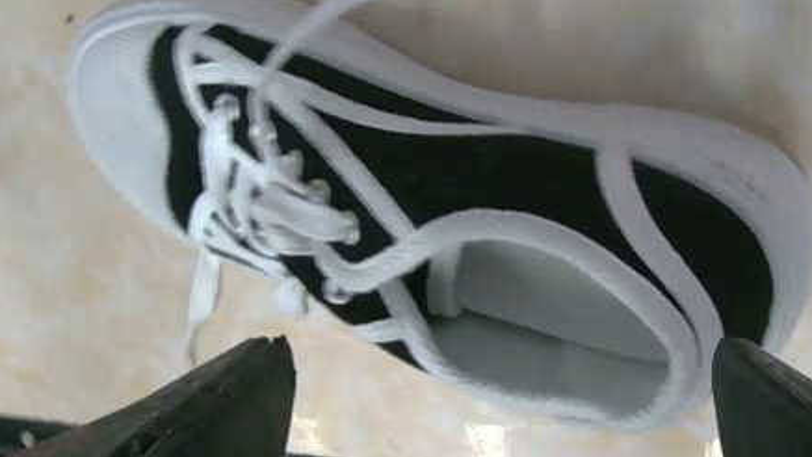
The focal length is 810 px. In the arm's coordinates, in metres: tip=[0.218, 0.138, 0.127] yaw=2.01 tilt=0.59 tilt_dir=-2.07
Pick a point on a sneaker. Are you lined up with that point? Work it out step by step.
Sneaker: pixel (541, 242)
Going straight down, the gripper lands at: (566, 260)
Gap right in the picture: about -0.006 m
Gap up in the picture: about 0.004 m
Picture right, in the arm's axes = (cos(yaw), sin(yaw)) = (cos(2.01), sin(2.01)) = (-0.425, 0.905)
Picture up, in the arm's axes = (-sin(yaw), cos(yaw)) = (-0.905, -0.425)
Move = gap right * picture right + gap up * picture up = -0.006 * (-0.425, 0.905) + 0.004 * (-0.905, -0.425) = (-0.001, -0.007) m
Goal = tip + move = (0.218, 0.138) + (-0.001, -0.007) = (0.217, 0.131) m
Length of the move = sqrt((-0.001)^2 + (-0.007)^2) = 0.007 m
Lined up (within 0.02 m)? 0.007 < 0.02, so yes
